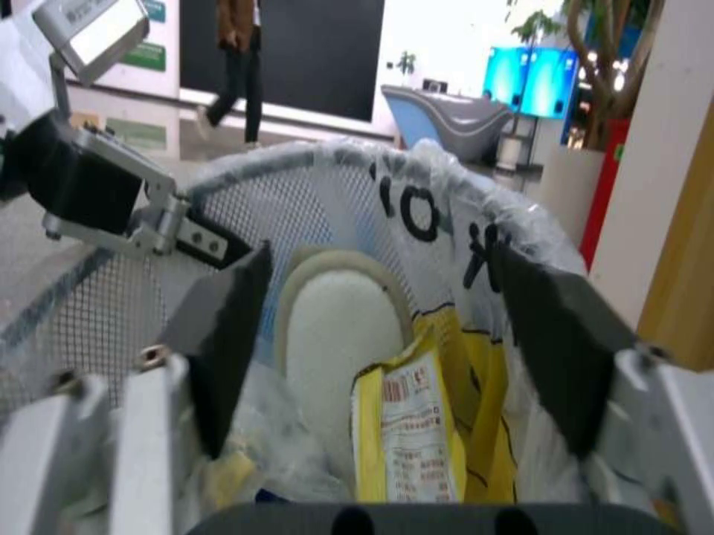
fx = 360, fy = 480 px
Give the depth of the point at <30, 146> relative to the camera. Answer: 14.3 cm
Report the depth difference of the point at <608, 83> with respect to the point at <402, 238>. Answer: 125.0 cm
Give the depth of the point at <642, 268> relative to the camera. Answer: 103.2 cm
Measured from the camera, is the point at <610, 235> farther than the point at <690, 113>? Answer yes or no. Answer: Yes
From this vantage point, how far off is the point at <185, 213>? Answer: 19.1 cm
If you stretched a string from the point at <642, 268> straight to the point at <402, 238>, how long would it be? Answer: 116.0 cm
